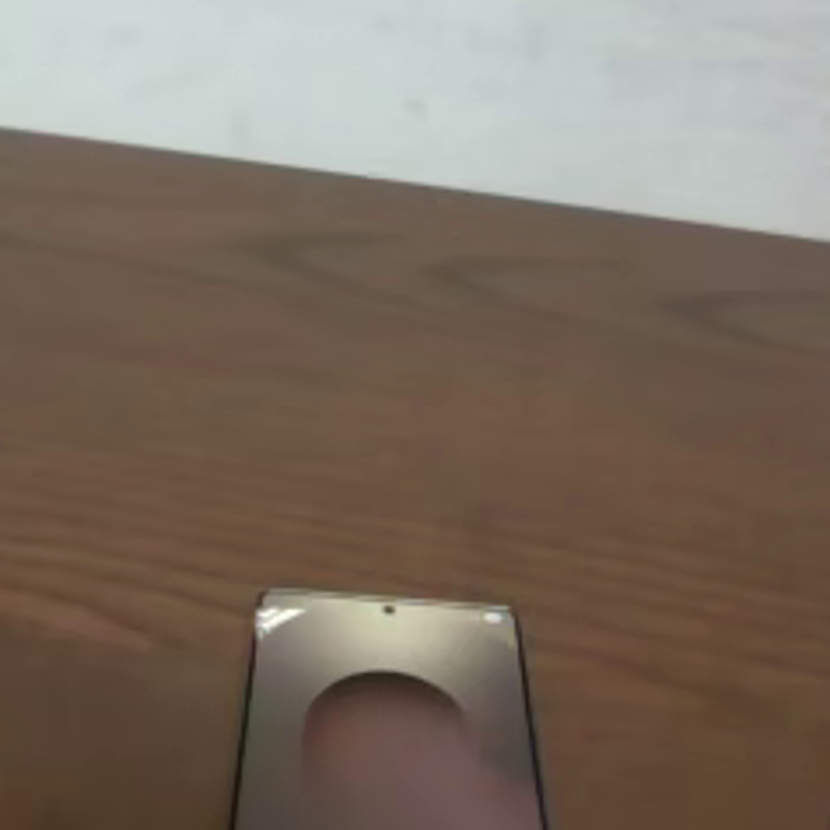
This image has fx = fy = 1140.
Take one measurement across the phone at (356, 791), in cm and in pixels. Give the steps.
Actual span: about 7.8 cm
Edge pixels: (236, 791), (541, 791)
Span in the image = 541 - 236 = 305 px
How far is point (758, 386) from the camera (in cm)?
48.2
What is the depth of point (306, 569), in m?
0.353
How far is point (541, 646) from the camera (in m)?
0.338
